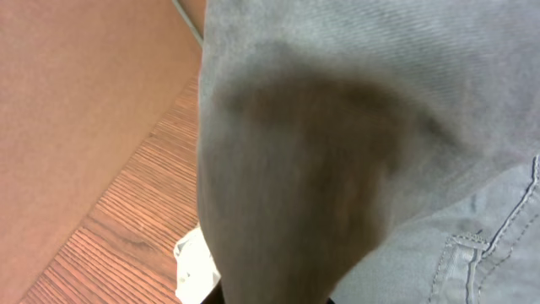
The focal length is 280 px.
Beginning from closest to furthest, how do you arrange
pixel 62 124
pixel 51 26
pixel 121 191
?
pixel 51 26, pixel 62 124, pixel 121 191

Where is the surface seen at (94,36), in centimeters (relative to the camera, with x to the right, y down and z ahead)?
(-18.9, -12.3, 29.0)

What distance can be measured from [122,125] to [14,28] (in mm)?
139

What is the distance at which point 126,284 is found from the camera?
298mm

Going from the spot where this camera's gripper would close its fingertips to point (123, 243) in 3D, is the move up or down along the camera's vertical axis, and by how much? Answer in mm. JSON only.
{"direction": "down", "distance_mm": 74}

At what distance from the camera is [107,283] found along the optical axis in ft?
0.991

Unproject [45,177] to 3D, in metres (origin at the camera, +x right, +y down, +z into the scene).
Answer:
(-0.246, 0.028, 0.297)

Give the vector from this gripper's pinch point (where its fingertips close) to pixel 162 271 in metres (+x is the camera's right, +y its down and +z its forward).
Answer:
(-0.117, 0.095, 0.200)

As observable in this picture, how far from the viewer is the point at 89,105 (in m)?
0.309

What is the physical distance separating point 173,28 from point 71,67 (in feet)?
0.443

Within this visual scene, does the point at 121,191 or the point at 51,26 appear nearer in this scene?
the point at 51,26

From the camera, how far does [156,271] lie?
297mm

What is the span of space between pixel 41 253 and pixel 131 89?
0.221 m

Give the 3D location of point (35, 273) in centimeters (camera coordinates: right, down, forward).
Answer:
(-27.9, 14.3, 32.1)

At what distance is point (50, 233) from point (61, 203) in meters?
0.038

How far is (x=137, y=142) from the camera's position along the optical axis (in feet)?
1.239

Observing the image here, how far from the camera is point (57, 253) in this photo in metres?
0.333

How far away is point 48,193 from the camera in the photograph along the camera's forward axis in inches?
11.97

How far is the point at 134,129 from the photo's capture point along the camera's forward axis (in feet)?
1.210

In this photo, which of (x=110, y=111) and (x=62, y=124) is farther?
(x=110, y=111)

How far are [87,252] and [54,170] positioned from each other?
0.104 meters

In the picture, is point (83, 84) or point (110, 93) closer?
point (83, 84)

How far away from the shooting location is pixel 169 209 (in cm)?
32.8

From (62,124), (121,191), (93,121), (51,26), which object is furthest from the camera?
(121,191)

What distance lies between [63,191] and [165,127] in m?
0.143

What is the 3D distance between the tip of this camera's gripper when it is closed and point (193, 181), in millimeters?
262
